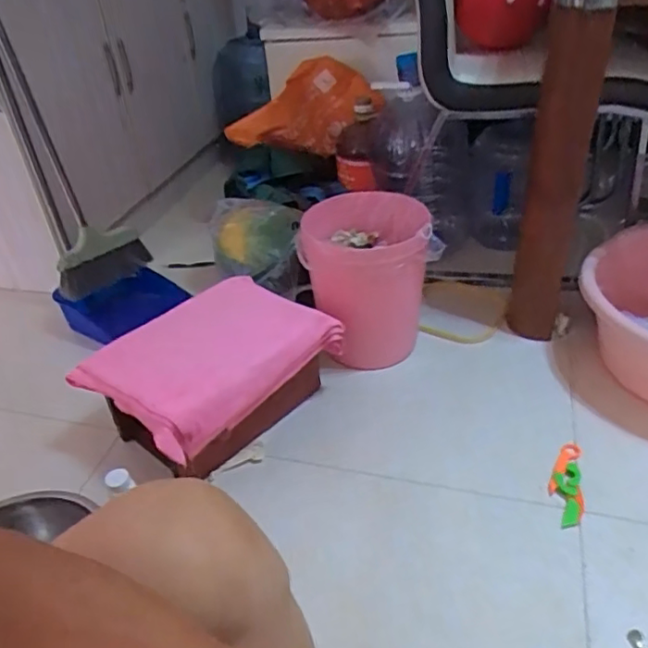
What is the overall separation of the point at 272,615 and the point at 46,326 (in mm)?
1416

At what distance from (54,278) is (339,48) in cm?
90.1

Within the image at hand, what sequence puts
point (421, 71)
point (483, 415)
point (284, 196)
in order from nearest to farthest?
point (483, 415)
point (421, 71)
point (284, 196)

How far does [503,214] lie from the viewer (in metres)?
1.439

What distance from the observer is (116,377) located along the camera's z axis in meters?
1.016

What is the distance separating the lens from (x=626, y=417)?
1.079m

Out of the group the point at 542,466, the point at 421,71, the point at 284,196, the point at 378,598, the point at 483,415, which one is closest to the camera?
the point at 378,598

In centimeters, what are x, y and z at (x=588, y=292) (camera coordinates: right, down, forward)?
(50.8, -6.0, 114.1)

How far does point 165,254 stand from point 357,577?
3.327 feet

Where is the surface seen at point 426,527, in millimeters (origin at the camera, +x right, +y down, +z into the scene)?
(166, 331, 966)

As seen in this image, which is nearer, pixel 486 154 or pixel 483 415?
pixel 483 415

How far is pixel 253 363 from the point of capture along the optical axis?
1.054 meters

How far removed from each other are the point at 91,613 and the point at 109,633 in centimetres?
1.3

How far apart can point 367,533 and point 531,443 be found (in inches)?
13.25

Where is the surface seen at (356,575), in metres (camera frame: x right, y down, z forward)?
(0.051, 0.387, 0.914)

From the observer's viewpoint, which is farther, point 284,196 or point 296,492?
point 284,196

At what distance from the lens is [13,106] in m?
1.186

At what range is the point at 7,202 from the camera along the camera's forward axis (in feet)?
4.471

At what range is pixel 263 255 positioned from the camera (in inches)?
53.27

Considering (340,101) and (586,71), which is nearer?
(586,71)

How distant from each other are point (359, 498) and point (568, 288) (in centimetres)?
66.1

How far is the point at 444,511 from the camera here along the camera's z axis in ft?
3.232

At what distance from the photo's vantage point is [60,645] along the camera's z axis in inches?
10.16
